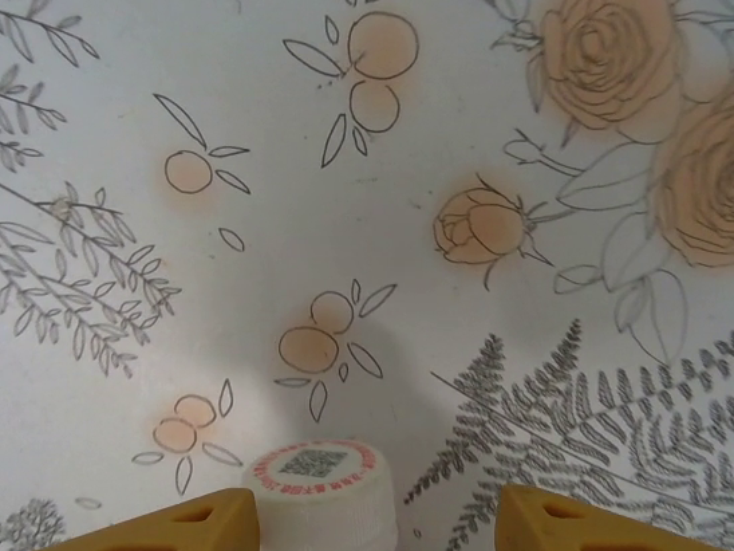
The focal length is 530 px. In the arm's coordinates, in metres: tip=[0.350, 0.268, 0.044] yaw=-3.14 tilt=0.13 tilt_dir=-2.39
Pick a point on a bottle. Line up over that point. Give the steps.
Bottle: pixel (315, 508)
Spot straight below the gripper: (373, 491)
Offset right in the image ≈ -0.011 m
Offset up in the image ≈ 0.000 m
Image right, in the arm's axes = (cos(yaw), sin(yaw)) = (cos(-3.14), sin(-3.14)) = (-1.000, -0.002)
Image up, in the arm's axes = (-sin(yaw), cos(yaw)) = (0.002, -1.000)
Move = offset right * image right + offset up * image up = -0.011 * (-1.000, -0.002) + 0.000 * (0.002, -1.000) = (0.011, 0.000) m
New position = tip + move = (0.350, 0.268) + (0.011, 0.000) = (0.361, 0.268) m
Length of the move = sqrt(0.011^2 + 0.000^2) = 0.011 m
Lined up to begin with (within 0.02 m)? 0.011 < 0.02, so yes
